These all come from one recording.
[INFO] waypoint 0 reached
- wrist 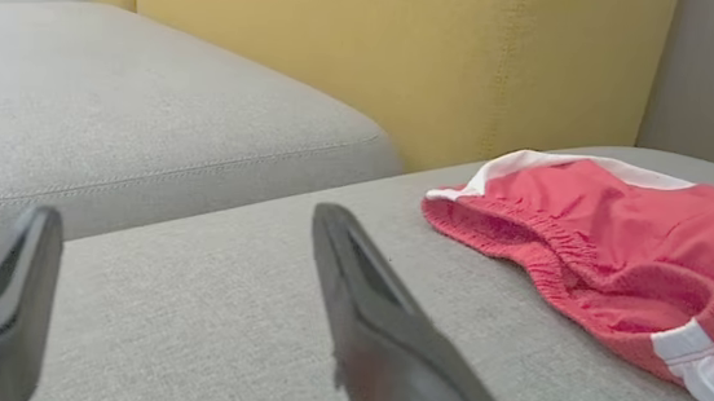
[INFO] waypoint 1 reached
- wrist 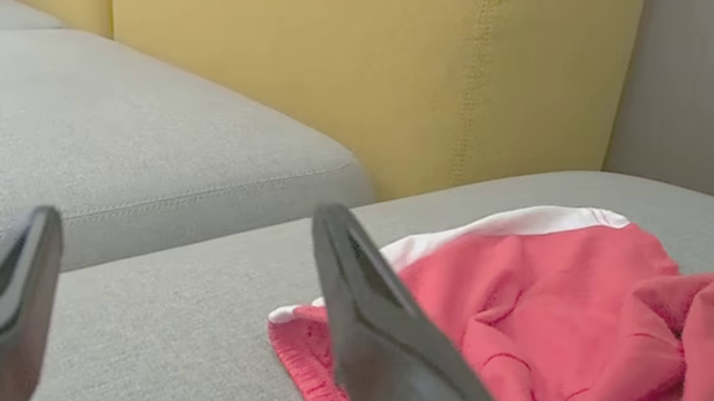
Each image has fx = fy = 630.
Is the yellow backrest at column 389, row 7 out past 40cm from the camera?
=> yes
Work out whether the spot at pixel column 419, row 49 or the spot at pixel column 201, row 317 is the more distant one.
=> I'd go with the spot at pixel column 419, row 49.
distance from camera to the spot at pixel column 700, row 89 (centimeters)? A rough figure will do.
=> Its depth is about 88cm.
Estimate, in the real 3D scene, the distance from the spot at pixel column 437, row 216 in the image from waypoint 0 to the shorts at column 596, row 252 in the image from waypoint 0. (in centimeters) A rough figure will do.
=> Around 10cm.
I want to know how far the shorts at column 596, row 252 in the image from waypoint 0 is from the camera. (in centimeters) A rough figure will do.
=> About 38cm.
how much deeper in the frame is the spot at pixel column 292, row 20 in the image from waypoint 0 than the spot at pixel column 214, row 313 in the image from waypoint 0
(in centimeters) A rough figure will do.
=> By about 67cm.
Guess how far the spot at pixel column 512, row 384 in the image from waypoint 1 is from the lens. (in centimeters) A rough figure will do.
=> About 27cm.
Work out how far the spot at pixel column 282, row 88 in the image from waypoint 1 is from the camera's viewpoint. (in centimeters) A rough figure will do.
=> 97cm or so.
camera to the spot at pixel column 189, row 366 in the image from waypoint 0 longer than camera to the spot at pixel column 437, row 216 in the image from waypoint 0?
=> no
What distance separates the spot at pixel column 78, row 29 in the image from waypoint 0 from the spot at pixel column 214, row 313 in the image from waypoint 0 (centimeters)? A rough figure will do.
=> I'd say 87cm.
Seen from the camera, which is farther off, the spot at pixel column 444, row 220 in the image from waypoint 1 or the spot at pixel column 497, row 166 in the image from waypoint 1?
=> The spot at pixel column 497, row 166 in the image from waypoint 1 is the farther one.
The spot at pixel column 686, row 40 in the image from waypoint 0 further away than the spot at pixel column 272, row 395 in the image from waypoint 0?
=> yes
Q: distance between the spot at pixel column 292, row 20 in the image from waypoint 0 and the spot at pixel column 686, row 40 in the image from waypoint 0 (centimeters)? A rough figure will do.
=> They're about 51cm apart.
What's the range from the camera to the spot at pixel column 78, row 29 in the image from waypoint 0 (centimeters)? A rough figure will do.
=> Roughly 100cm from the viewpoint.
